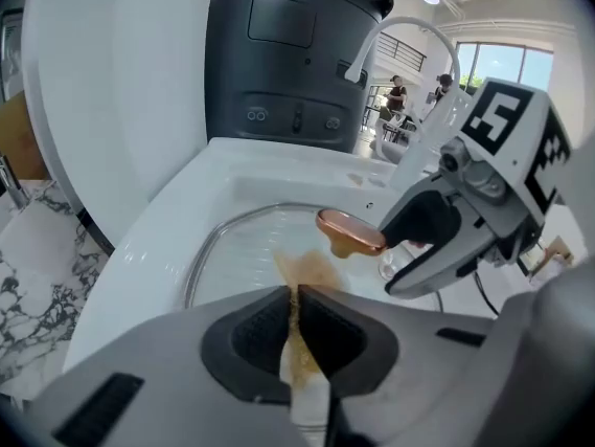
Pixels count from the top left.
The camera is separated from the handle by 14 centimeters.
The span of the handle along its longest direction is 7 centimeters.
